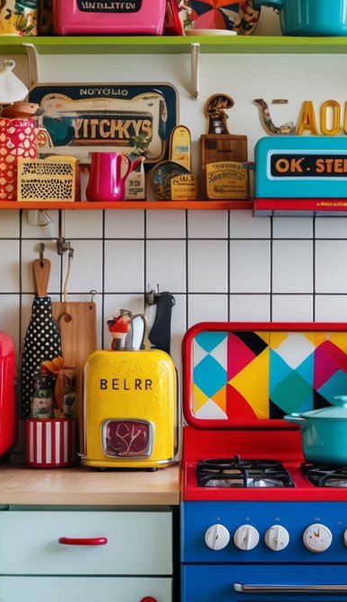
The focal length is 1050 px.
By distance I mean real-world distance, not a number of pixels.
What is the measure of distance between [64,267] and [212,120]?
1.94ft

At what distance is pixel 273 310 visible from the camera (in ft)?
9.78

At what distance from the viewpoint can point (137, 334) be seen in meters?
2.80

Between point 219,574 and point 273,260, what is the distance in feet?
3.21

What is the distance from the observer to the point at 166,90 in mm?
2989

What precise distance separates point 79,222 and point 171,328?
15.8 inches

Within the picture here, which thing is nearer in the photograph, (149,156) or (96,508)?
(96,508)

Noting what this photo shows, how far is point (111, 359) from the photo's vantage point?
2671mm

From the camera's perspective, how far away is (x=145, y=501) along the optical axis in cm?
238

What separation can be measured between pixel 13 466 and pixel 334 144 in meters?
1.21

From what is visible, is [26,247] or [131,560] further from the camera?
[26,247]

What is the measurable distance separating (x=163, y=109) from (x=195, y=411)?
33.8 inches

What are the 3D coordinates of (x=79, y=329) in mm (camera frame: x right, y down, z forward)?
(-267, 82, 2966)

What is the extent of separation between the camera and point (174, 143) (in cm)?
295

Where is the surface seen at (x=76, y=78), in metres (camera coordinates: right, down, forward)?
(-0.28, -0.63, 3.00)

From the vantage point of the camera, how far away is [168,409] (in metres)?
2.70

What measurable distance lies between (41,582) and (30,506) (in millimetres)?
178

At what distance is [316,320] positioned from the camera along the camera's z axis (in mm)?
2980

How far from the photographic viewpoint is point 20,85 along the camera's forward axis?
292 centimetres

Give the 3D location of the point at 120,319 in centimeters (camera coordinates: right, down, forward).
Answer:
(-14, 5, 276)
